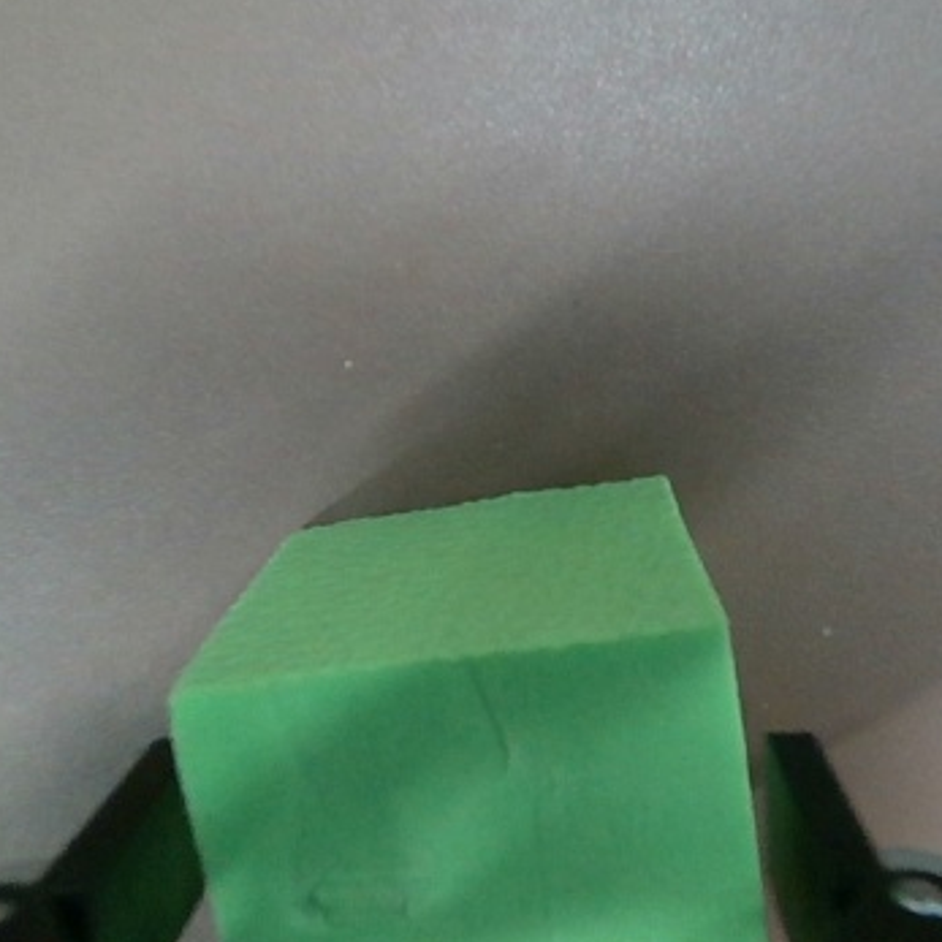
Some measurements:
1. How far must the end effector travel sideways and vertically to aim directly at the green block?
Left 0.000 m, then up 0.028 m.
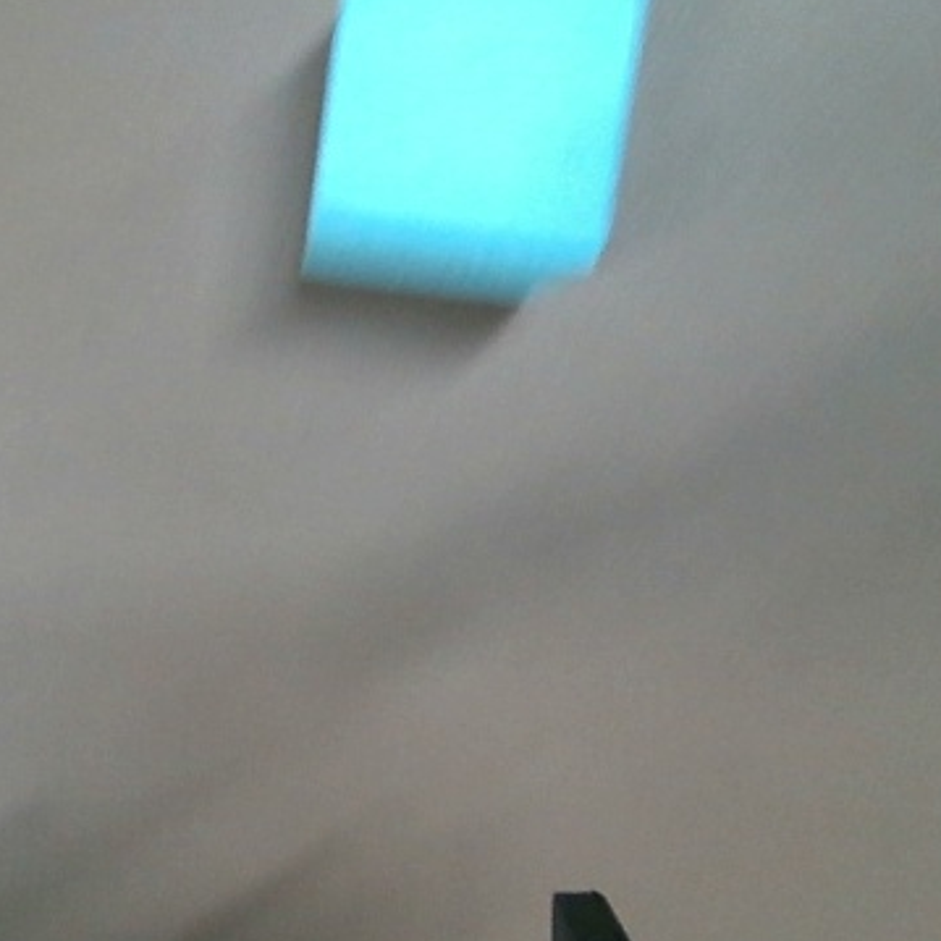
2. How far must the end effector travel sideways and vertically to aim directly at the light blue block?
Right 0.043 m, then up 0.154 m.
